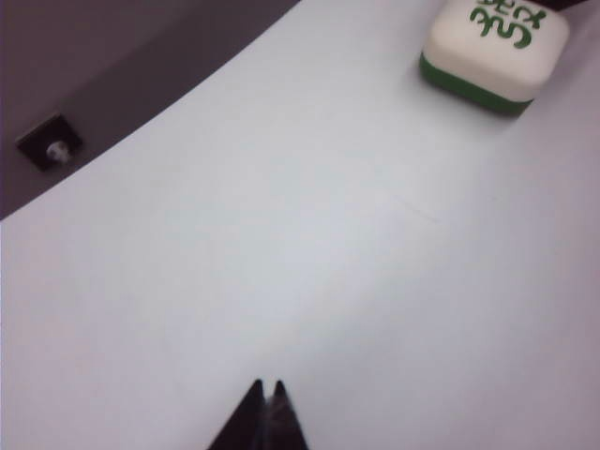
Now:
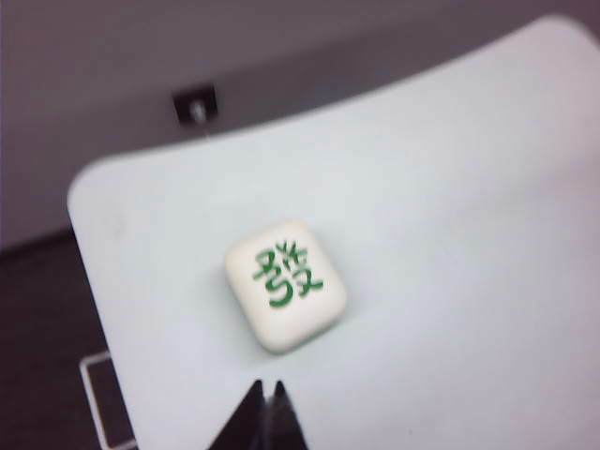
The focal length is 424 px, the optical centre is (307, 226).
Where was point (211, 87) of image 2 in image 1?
[59, 118]
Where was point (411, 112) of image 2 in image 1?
[298, 51]
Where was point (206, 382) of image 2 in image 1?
out of view
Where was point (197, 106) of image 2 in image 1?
[53, 143]
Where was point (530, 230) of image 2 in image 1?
[496, 141]
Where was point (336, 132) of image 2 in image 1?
[214, 113]
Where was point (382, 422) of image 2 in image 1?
out of view
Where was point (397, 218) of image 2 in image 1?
[336, 193]
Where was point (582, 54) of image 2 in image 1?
out of view
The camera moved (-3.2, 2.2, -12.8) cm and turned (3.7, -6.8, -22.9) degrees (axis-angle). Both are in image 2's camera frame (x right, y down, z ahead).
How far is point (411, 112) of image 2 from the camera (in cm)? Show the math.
Match in image 1: (298, 51)
Lens distortion: small
Corrected for the turn = (298, 51) rotated by (-3.7, 6.8, 22.9) degrees = (410, 99)
Disparity in y = 99 - 112 = -13 px
Pixels from centre = 99 - 226 = -127 px
Depth = (focal length · move down - pixels from centre · move ahead) / disparity = (424 · 2.2 - (-127) · (-12.8)) / (-13) = (932.8 - 1625.6) / (-13) = -692.8 / (-13) = 53.3 cm
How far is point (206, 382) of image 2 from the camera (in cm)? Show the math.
Match in image 1: out of view, so can't triangulate
Depth by eye ≈ 38.0 cm
